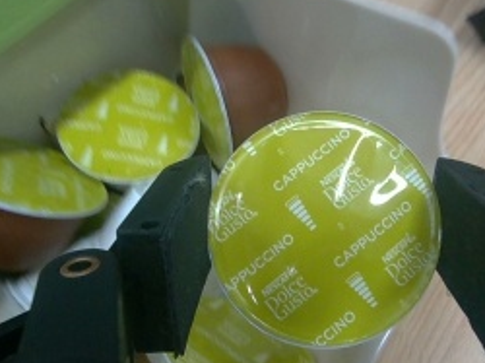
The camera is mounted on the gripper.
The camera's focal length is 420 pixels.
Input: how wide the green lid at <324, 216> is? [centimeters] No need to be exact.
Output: Just about 5 cm.
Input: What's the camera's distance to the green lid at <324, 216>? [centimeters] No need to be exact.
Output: 9 cm.
